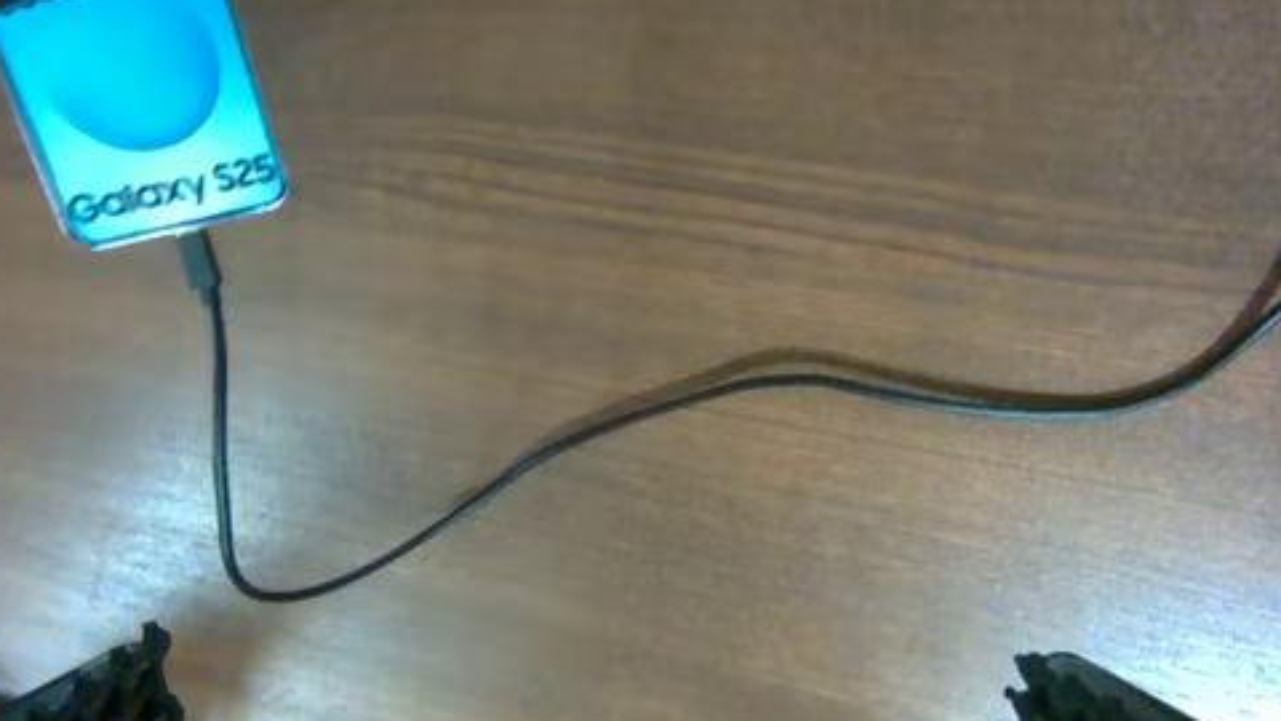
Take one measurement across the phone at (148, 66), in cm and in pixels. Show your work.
True size ≈ 6.9 cm
Endpoints: (17, 107), (239, 38)
Size in pixels = √((239 - 17)² + (107 - 38)²) = 232 px
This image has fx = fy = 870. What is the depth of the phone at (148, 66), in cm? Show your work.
Distance = focal length · true size / size in pixels = 870 · 6.9 / 232 = 25.9 cm
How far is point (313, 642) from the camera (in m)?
0.430
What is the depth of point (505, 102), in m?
0.374
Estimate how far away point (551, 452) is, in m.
0.381
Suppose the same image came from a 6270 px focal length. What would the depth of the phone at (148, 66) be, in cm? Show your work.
Distance = focal length · true size / size in pixels = 6270 · 6.9 / 232 = 186.5 cm
